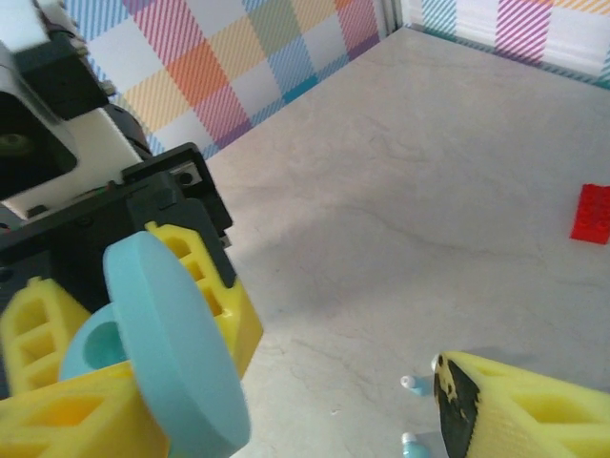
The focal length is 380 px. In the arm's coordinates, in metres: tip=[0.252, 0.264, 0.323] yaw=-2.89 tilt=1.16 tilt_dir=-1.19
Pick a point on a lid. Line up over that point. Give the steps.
Lid: pixel (175, 352)
Where the gripper would land: below the picture
Offset right in the picture ≈ -0.019 m
Offset up in the picture ≈ -0.003 m
Picture right, in the arm's axes = (cos(yaw), sin(yaw)) = (cos(-2.89), sin(-2.89)) = (-0.969, -0.249)
Picture up, in the arm's axes = (-sin(yaw), cos(yaw)) = (0.249, -0.969)
Move = offset right × picture right + offset up × picture up = -0.019 × (-0.969, -0.249) + (-0.003) × (0.249, -0.969) = (0.018, 0.008) m
New position = tip + move = (0.252, 0.264) + (0.018, 0.008) = (0.270, 0.272) m
Distance to move = √(0.018² + 0.008²) = 0.01970 m
Already lined up (within 0.02 m)? 0.01970 < 0.02, so yes
